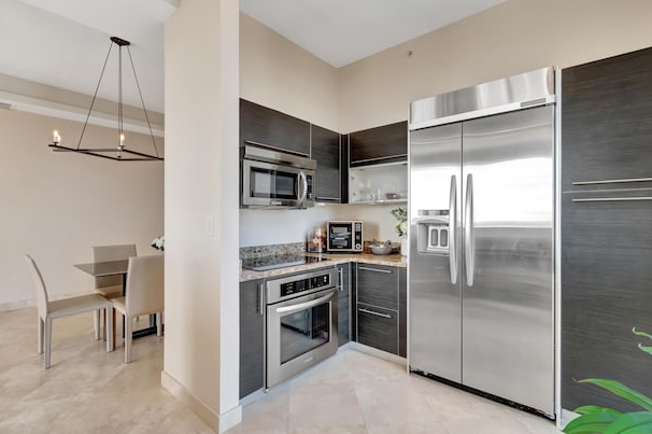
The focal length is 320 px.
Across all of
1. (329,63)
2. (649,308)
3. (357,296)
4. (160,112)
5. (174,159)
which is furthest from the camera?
(160,112)

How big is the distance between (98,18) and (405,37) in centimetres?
253

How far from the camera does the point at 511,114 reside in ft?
6.83

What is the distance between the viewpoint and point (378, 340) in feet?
9.15

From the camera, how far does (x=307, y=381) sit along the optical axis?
2446 millimetres

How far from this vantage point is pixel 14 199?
416cm

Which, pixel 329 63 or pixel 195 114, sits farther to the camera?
pixel 329 63

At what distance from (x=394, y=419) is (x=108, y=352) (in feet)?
8.68

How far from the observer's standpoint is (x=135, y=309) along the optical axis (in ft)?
9.14

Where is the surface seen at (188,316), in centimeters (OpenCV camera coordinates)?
(-92, 66, 209)

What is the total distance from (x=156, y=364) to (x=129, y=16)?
107 inches

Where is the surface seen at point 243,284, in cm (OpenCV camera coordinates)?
(-54, 44, 205)

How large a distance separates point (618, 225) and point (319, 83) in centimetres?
281

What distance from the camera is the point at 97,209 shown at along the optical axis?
4863mm

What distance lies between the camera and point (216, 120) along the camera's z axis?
1867mm

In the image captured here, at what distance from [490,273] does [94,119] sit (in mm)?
5207

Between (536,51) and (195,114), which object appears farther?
(536,51)

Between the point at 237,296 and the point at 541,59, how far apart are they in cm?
284

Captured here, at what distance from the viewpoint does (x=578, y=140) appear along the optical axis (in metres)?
1.88

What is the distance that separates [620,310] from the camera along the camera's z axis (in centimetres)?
176

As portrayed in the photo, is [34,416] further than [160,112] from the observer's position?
No

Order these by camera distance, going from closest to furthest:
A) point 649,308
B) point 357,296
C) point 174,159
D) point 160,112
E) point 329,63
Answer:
point 649,308 < point 174,159 < point 357,296 < point 329,63 < point 160,112

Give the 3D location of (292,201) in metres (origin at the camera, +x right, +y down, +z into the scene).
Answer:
(-0.29, -0.13, 2.69)
